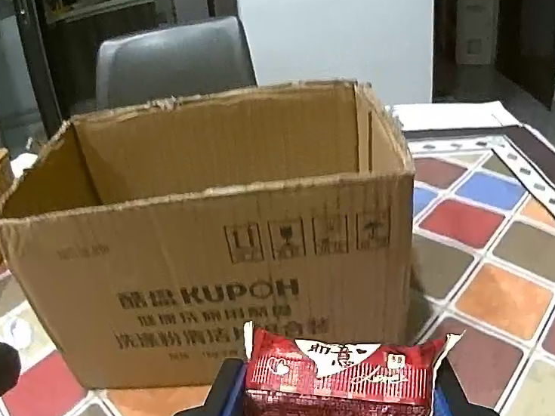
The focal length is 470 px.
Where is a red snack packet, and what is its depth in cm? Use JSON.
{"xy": [296, 382], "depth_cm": 10.5}
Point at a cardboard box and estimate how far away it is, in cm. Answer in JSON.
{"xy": [161, 225], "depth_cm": 21.4}
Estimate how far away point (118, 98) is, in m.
0.972
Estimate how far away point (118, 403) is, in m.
0.286
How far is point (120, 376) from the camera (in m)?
0.283
